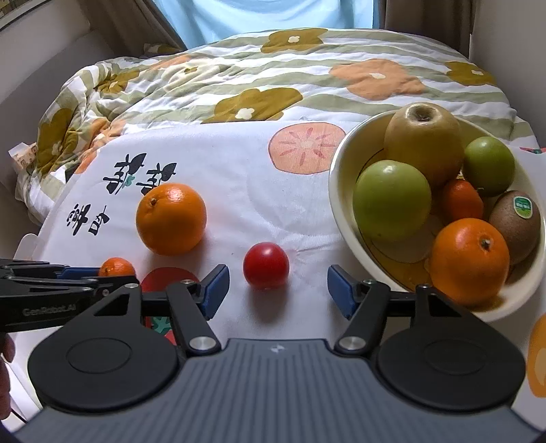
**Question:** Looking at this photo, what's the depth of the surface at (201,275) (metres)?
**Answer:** Close to 0.191 metres.

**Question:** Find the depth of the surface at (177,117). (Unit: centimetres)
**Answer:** It's roughly 73.7 centimetres from the lens.

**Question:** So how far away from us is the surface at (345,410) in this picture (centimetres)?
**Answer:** Roughly 3.6 centimetres from the viewpoint.

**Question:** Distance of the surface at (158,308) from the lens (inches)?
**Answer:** It's about 3.2 inches away.

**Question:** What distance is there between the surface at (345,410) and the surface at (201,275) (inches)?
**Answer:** Approximately 6.8 inches.

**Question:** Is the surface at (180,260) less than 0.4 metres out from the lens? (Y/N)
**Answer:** Y

